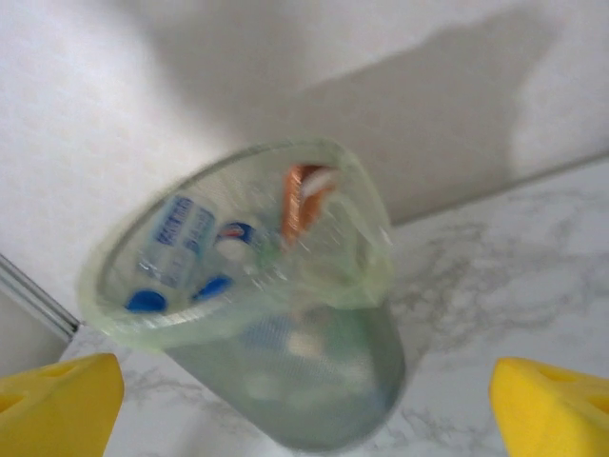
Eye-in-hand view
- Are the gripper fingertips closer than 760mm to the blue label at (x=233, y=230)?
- yes
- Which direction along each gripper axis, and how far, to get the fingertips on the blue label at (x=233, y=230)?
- left by 82mm, down by 100mm, forward by 307mm
